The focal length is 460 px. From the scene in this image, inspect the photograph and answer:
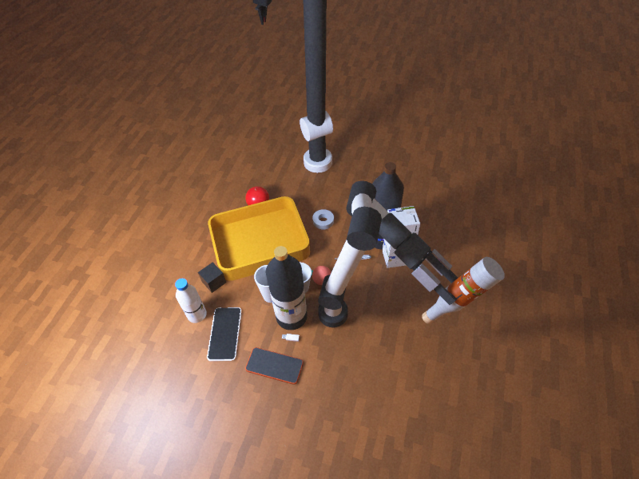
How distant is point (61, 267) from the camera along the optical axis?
4.682 feet

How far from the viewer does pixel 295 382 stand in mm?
1174

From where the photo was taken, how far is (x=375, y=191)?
3.658ft

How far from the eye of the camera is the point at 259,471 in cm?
105.8

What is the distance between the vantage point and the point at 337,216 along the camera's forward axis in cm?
151.3

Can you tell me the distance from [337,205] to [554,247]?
0.687m

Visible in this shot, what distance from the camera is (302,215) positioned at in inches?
59.95

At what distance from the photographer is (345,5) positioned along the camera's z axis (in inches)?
93.55

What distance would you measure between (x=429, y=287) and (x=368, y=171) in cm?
68.8

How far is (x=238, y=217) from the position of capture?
1499 millimetres

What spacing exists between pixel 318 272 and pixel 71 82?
152.4cm

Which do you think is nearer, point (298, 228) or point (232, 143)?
point (298, 228)

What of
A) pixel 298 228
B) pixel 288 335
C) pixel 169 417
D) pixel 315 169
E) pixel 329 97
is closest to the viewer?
pixel 169 417

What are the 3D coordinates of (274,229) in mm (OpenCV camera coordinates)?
(-146, -32, 1486)

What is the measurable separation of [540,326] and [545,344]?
2.02 inches

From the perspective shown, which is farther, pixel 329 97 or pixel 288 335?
pixel 329 97

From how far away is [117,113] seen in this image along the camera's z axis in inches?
74.28

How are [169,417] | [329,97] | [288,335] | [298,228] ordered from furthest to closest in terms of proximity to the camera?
[329,97], [298,228], [288,335], [169,417]

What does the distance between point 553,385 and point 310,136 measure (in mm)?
997

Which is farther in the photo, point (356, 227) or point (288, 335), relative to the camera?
point (288, 335)

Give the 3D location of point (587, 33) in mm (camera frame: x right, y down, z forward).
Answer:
(1242, -953, 2134)

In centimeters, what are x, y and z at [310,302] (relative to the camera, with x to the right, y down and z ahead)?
(-2.6, 18.0, 132.3)

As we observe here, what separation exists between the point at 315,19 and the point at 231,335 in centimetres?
86.7
